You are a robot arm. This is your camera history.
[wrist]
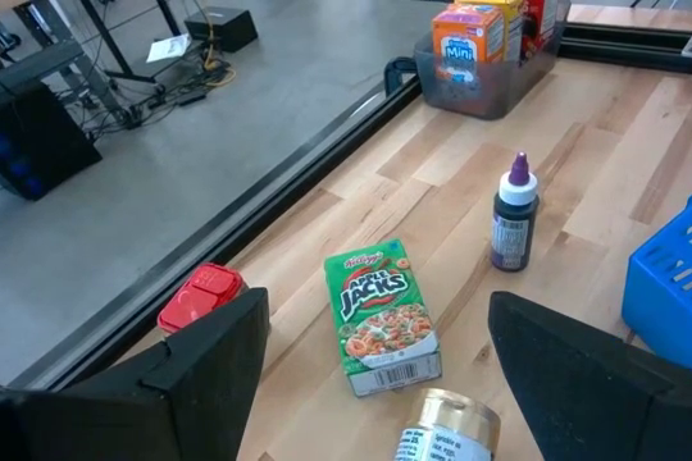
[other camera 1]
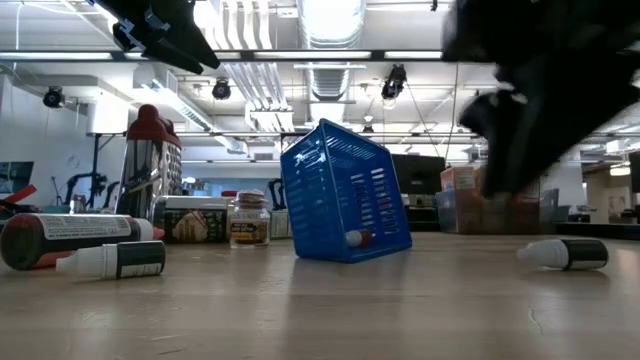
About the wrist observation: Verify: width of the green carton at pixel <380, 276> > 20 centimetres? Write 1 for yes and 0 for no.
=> 0
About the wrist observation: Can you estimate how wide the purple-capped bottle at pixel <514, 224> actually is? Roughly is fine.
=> 3 centimetres
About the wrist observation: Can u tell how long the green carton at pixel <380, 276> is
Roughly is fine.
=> 12 centimetres
